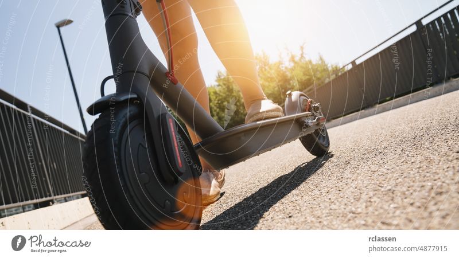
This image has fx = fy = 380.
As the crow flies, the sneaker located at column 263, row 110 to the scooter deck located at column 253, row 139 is 16 cm.
